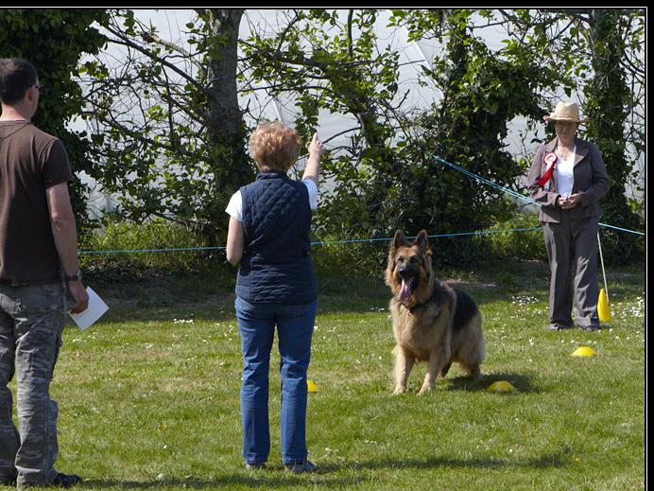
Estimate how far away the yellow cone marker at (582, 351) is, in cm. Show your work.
Opposite edges: (572, 352), (595, 352)
Actual size across the view ~ 21.8 cm
Size in pixels = 595 - 572 = 23 px
Focal length ~ 1480 px
Depth = focal length * actual size / size in pixels = 1480 * 21.8 / 23 = 1402.8 cm
